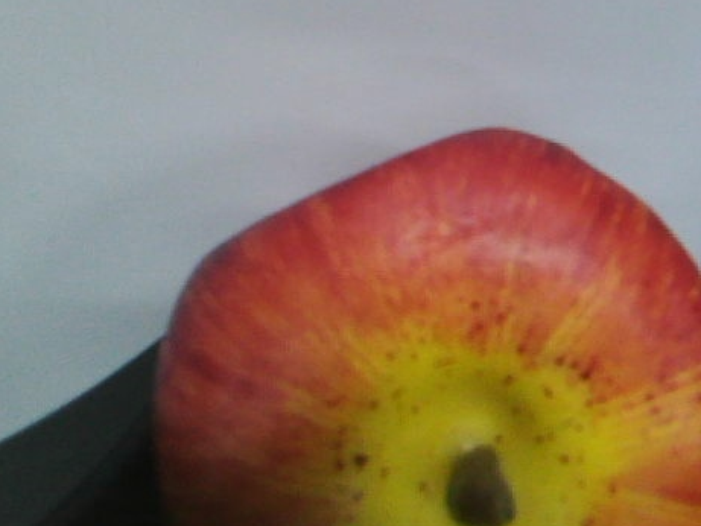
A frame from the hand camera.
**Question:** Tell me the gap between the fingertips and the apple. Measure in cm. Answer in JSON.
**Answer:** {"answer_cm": 4.4}

